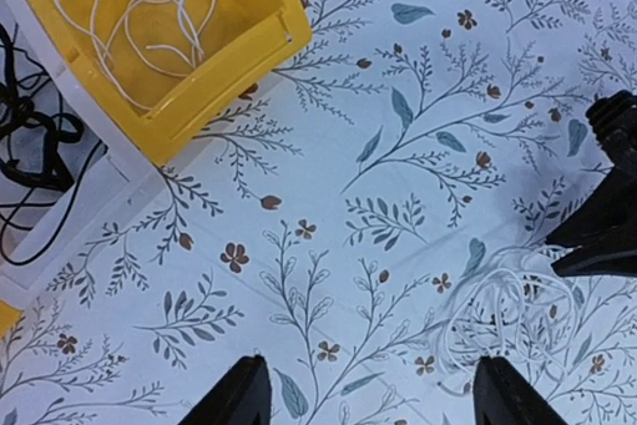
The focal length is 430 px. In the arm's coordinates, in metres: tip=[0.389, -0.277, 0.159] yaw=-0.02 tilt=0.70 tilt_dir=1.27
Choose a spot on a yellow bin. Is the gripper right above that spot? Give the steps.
Yellow bin: pixel (257, 28)
Where the gripper would land: (312, 306)
Error right in the picture ≈ -0.040 m
Error up in the picture ≈ 0.152 m
Picture right, in the arm's axes = (cos(yaw), sin(yaw)) = (cos(-0.02), sin(-0.02)) = (1.000, -0.020)
Picture up, in the arm's axes = (-sin(yaw), cos(yaw)) = (0.020, 1.000)
Move = error right × picture right + error up × picture up = -0.040 × (1.000, -0.020) + 0.152 × (0.020, 1.000) = (-0.037, 0.153) m
New position = tip + move = (0.389, -0.277) + (-0.037, 0.153) = (0.352, -0.124) m
Distance to move = √((-0.037)² + 0.153²) = 0.157 m
Lined up (within 0.02 m)? 0.157 ≥ 0.02, so no
